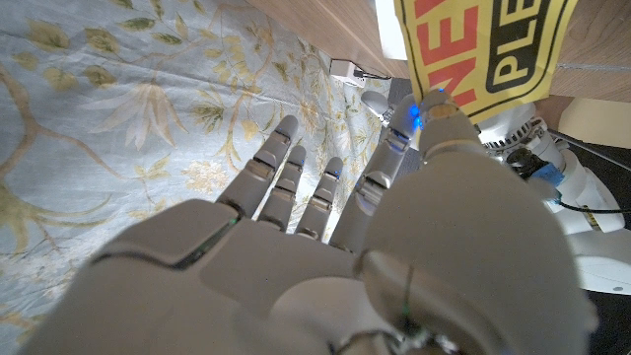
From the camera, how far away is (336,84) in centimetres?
76.9

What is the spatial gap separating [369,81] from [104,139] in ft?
2.676

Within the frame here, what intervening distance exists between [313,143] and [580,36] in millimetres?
524

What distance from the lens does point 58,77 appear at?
11.09 inches

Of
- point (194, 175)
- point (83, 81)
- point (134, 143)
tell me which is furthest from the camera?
point (194, 175)

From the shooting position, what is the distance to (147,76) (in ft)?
1.115

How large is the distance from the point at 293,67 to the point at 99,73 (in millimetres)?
376

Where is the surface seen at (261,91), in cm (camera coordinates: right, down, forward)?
(-12.7, -19.1, 48.3)

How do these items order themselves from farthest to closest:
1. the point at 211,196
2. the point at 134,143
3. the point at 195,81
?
the point at 211,196, the point at 195,81, the point at 134,143

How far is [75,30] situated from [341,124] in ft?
2.211

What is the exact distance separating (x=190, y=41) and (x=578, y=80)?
2.418ft

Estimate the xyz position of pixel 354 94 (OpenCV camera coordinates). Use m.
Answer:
(0.139, -0.333, 0.867)

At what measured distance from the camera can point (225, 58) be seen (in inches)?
16.29

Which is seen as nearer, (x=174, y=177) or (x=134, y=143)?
(x=134, y=143)

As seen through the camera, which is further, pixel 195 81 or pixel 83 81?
pixel 195 81

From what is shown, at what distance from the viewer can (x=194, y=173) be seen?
435 millimetres

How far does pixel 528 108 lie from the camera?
0.702 feet

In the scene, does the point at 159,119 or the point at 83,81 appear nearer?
the point at 83,81

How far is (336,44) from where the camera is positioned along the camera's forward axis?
58.2cm

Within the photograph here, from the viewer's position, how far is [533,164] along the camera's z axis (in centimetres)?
19.9

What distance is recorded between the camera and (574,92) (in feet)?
1.633

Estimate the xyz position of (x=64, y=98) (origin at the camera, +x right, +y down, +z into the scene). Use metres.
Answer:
(-0.336, -0.106, 0.289)

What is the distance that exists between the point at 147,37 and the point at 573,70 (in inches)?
28.69
